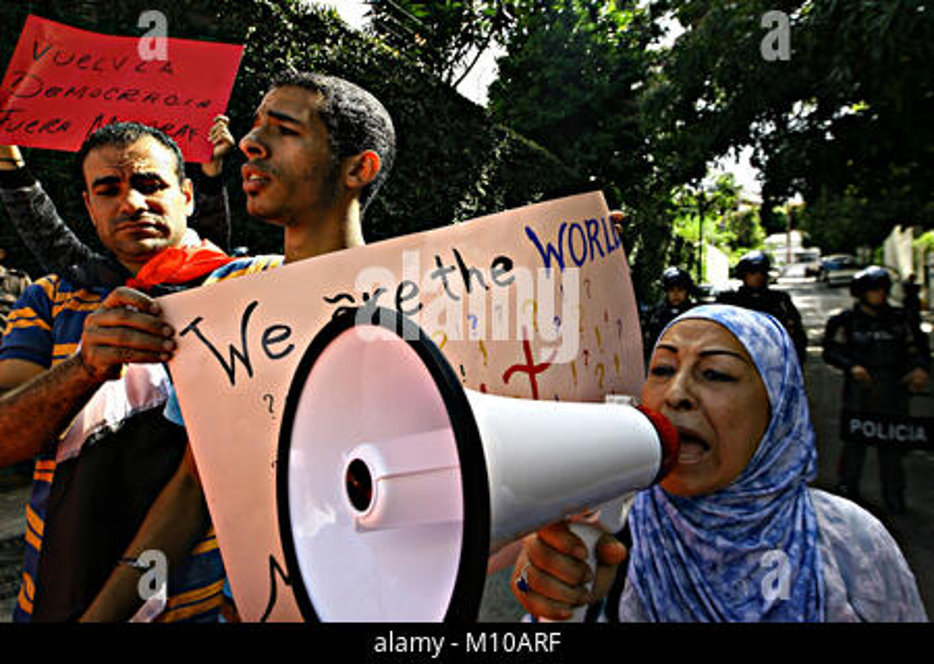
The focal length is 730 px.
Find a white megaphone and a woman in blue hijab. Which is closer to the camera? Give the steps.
White megaphone: at (430, 474), depth: about 58.2 cm
Woman in blue hijab: at (733, 501), depth: about 89.2 cm
Comparison: 58.2 < 89.2
Closer: white megaphone
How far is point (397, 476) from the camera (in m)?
0.589
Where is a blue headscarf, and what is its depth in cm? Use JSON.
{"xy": [742, 517], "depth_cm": 88.5}
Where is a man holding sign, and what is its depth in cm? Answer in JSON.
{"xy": [316, 218], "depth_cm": 92.8}
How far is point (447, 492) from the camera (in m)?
0.581
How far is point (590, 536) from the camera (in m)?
0.707
